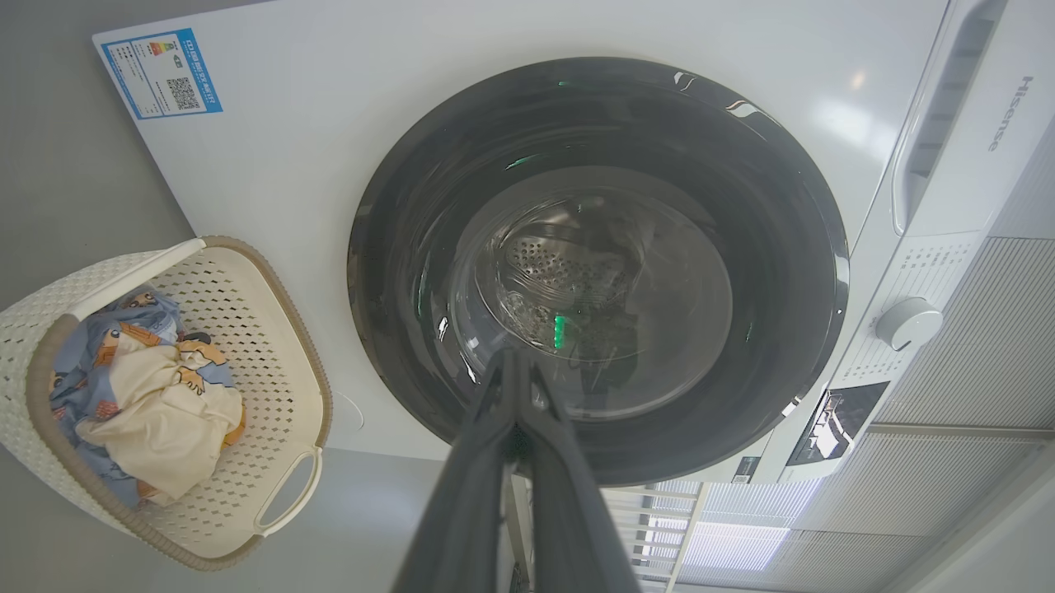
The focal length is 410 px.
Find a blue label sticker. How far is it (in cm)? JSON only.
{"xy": [155, 63], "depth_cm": 33.0}
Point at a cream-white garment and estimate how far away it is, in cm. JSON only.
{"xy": [162, 437], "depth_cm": 35.2}
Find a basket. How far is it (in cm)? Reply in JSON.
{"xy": [210, 273], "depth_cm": 40.3}
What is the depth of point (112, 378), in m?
0.323
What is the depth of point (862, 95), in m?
0.279
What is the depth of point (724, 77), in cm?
28.8
